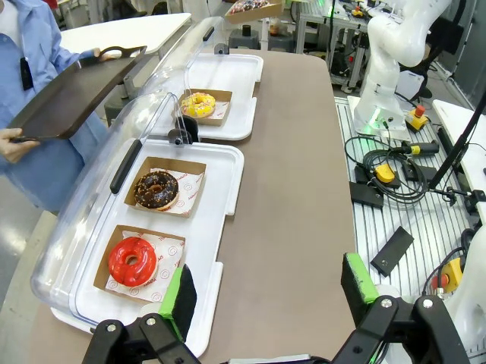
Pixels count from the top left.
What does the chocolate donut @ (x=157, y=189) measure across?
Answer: 9.1 centimetres
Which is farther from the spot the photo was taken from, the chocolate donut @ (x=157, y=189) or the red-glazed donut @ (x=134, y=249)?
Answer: The chocolate donut
